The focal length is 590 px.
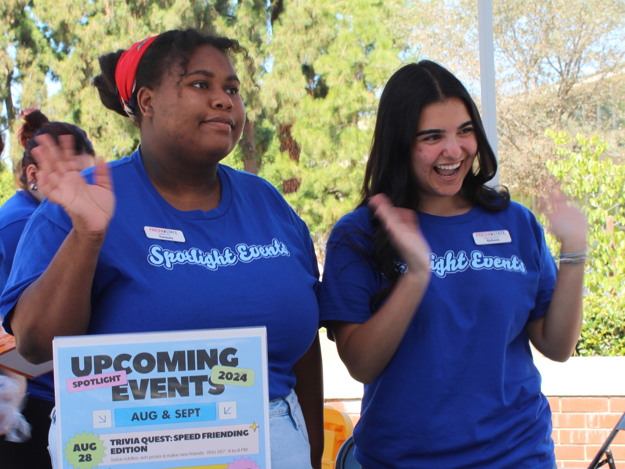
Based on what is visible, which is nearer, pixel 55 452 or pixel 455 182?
pixel 55 452

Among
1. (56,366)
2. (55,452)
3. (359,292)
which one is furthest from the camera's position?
(359,292)

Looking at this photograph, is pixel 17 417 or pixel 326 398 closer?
pixel 17 417

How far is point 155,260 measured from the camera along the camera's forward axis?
1371mm

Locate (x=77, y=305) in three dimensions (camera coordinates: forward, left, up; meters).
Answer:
(1.26, 0.50, -0.15)

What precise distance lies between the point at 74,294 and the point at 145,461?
38 cm

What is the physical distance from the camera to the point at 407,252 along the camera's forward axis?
5.17ft

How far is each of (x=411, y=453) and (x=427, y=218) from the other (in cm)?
70

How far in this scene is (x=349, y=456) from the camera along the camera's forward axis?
2.06 m

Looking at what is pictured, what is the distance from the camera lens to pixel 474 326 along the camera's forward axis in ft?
5.46

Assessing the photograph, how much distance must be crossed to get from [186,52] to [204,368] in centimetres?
86

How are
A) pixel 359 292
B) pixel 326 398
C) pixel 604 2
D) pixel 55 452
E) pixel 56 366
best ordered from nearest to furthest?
1. pixel 56 366
2. pixel 55 452
3. pixel 359 292
4. pixel 326 398
5. pixel 604 2

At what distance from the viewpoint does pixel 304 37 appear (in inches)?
282

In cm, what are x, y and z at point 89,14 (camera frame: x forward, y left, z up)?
(768, 291, 287)

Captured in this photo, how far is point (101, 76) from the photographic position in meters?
1.76

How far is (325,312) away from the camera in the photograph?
1704 millimetres

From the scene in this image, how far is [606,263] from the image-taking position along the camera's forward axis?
18.1 feet

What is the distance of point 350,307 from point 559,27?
22.5 ft

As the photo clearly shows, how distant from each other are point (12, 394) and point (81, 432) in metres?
1.06

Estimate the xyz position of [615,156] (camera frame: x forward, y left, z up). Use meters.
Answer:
(6.23, -3.20, 0.82)

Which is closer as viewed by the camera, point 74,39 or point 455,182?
point 455,182

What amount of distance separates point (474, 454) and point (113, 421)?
1009mm

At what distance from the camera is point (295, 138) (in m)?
7.12
